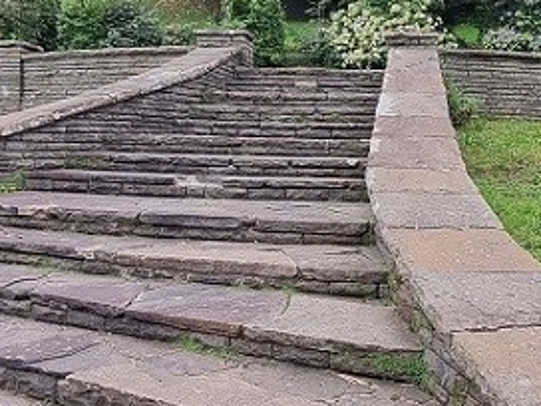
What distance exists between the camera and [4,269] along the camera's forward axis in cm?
350

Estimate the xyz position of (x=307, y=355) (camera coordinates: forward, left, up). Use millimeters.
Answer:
(2495, -114, -502)

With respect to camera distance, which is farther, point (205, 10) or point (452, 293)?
point (205, 10)

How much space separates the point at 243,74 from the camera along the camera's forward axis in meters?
7.90

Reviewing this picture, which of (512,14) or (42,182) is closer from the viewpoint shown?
(42,182)

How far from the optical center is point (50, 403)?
8.23 feet

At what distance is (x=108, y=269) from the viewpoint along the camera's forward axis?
3382mm

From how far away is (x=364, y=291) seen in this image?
2.97m

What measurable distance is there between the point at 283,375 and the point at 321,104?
15.5 feet

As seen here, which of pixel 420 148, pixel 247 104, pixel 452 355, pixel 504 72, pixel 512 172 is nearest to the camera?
pixel 452 355

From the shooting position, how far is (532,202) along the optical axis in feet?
15.5

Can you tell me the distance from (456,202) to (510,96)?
20.6ft

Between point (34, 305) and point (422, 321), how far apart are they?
1658 mm

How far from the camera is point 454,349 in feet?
6.74

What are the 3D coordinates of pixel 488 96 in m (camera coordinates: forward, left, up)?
(9.03, -2.65, 1.34)

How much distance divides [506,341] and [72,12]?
979 centimetres

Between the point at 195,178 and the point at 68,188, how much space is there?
2.92 ft

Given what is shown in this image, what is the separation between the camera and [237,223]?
3645 mm

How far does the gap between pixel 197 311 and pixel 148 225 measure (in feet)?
3.68

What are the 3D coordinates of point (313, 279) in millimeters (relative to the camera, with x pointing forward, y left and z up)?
(3038, -166, -306)

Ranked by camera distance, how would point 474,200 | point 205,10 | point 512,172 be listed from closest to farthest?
point 474,200, point 512,172, point 205,10

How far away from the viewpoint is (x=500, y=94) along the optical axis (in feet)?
29.7
